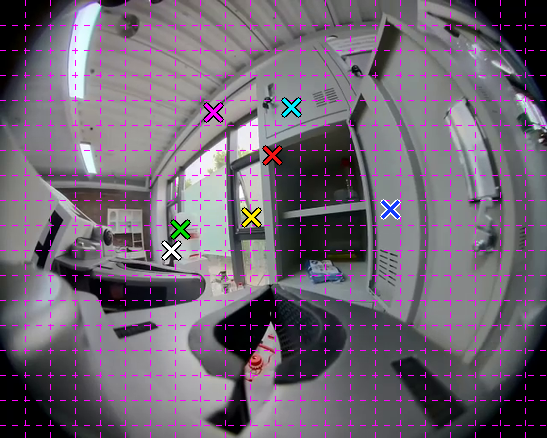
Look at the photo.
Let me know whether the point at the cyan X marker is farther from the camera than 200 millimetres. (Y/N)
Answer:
Y
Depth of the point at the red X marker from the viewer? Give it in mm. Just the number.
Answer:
383
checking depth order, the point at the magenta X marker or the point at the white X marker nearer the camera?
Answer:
point at the magenta X marker
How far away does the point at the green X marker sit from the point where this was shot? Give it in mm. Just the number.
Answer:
1120
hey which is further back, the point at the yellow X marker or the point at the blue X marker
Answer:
point at the yellow X marker
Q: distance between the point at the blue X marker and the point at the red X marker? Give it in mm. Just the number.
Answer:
349
